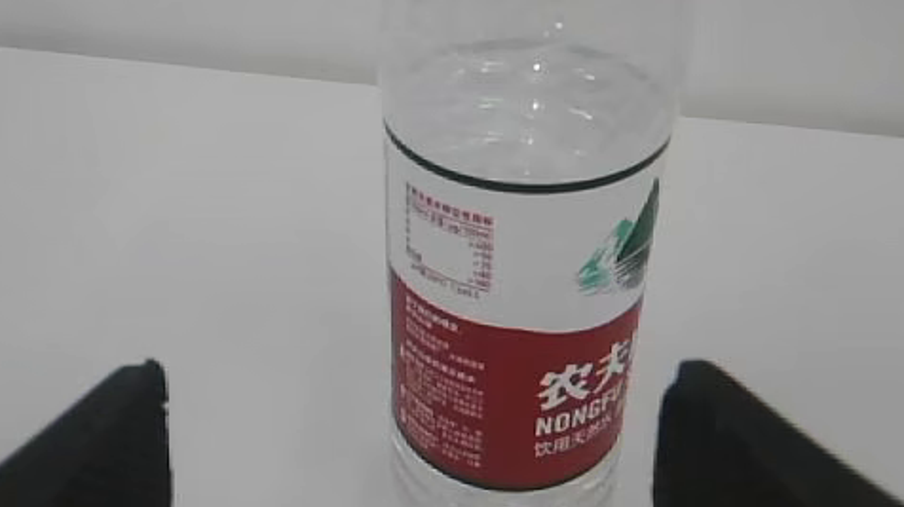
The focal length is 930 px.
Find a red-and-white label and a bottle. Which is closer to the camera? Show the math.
Red-and-white label: at (515, 281), depth ~ 18.9 cm
Bottle: at (536, 2), depth ~ 16.6 cm
Depths: 16.6 < 18.9
Closer: bottle
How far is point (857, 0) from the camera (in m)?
0.414
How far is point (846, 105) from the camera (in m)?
0.442
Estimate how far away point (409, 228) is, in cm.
19.6
